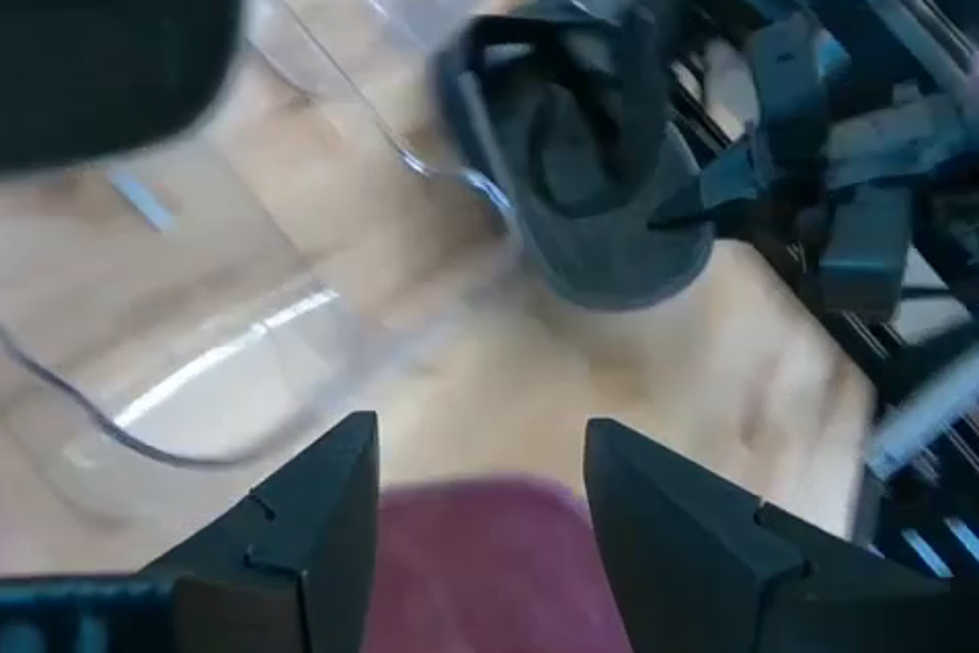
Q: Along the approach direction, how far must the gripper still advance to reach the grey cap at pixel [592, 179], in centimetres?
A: In the gripper's forward direction, the gap from the tips to the grey cap at pixel [592, 179] measures 31.7 centimetres.
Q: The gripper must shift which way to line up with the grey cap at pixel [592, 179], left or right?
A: The grey cap at pixel [592, 179] lies to the gripper's right.
